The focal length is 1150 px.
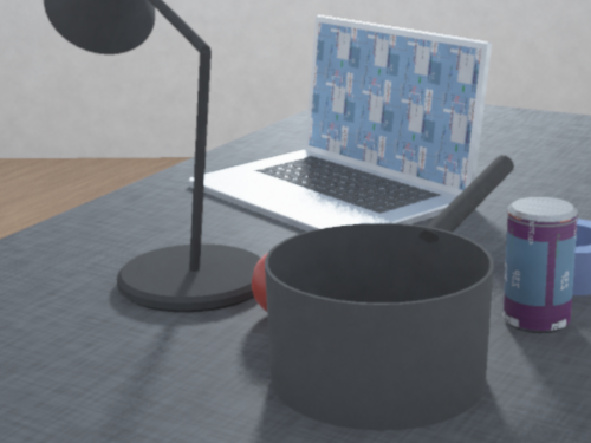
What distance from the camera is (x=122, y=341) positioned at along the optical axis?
1.128 metres

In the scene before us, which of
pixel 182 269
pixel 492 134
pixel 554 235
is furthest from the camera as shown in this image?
pixel 492 134

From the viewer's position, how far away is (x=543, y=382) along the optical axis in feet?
3.388

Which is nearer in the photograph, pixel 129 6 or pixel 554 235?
pixel 554 235

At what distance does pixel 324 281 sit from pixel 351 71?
0.606 m

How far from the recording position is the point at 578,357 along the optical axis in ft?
3.540

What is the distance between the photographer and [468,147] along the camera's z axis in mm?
1490

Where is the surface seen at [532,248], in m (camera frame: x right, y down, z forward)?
(0.226, 0.026, 1.100)

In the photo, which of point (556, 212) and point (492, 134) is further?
point (492, 134)

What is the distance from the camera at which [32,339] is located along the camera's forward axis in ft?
3.731

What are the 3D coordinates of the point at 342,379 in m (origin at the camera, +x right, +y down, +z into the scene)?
(0.038, 0.131, 0.946)

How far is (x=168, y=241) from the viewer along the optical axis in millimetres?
1402

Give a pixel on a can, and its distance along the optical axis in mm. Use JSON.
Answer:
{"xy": [539, 264], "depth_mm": 1103}

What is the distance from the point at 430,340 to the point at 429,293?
173mm

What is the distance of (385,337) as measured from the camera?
925 mm

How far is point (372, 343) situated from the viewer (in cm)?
92.7

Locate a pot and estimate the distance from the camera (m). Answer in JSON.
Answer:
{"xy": [389, 341], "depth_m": 0.926}

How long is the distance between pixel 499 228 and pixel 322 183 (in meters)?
0.269

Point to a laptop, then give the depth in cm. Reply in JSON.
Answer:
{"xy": [374, 131], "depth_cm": 162.1}

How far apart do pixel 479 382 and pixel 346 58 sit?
758 mm
